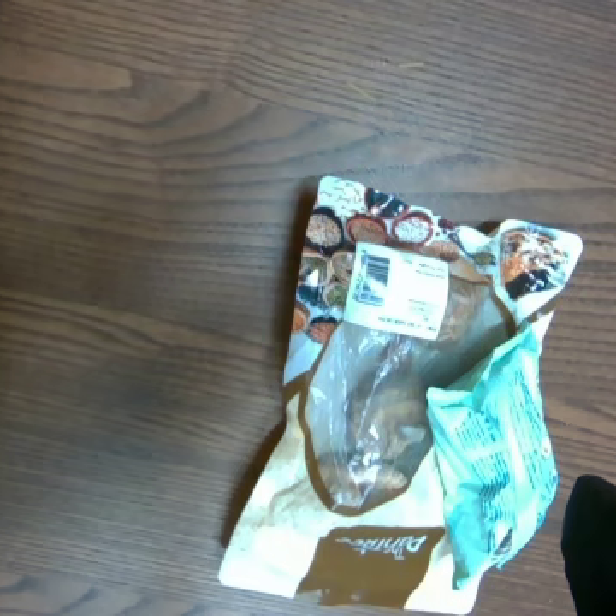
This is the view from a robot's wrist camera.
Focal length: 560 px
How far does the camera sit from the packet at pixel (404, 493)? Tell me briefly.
293 millimetres.
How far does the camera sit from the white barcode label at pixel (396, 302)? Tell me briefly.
Around 275 millimetres.
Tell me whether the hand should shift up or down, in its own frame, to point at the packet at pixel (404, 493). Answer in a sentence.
Shift down.
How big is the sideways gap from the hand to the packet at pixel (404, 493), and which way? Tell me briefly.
Roughly 74 millimetres right.
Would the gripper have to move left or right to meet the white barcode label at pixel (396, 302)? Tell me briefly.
Looks like right.
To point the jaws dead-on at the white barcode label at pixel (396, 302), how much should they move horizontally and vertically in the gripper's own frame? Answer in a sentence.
You'd move 65 millimetres right and 45 millimetres down.
